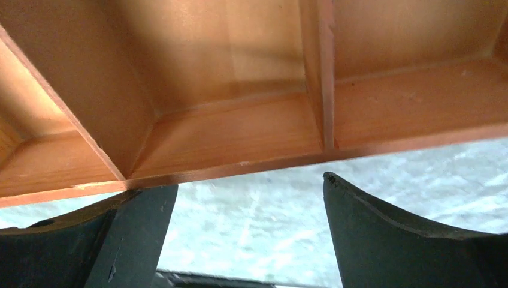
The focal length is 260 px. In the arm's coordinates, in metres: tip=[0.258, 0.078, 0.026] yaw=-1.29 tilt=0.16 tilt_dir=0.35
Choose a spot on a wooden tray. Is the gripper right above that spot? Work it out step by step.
Wooden tray: pixel (168, 91)
Where the gripper would land: (249, 155)
Gap right in the picture ≈ -0.038 m
Gap up in the picture ≈ 0.048 m
Picture right, in the arm's axes = (cos(yaw), sin(yaw)) = (cos(-1.29), sin(-1.29)) = (0.277, -0.961)
Picture up, in the arm's axes = (-sin(yaw), cos(yaw)) = (0.961, 0.277)
Move = gap right × picture right + gap up × picture up = -0.038 × (0.277, -0.961) + 0.048 × (0.961, 0.277) = (0.036, 0.050) m
Goal = tip + move = (0.258, 0.078) + (0.036, 0.050) = (0.294, 0.128) m
Length of the move = √(0.036² + 0.050²) = 0.062 m
Lined up (within 0.02 m)? 0.062 ≥ 0.02, so no
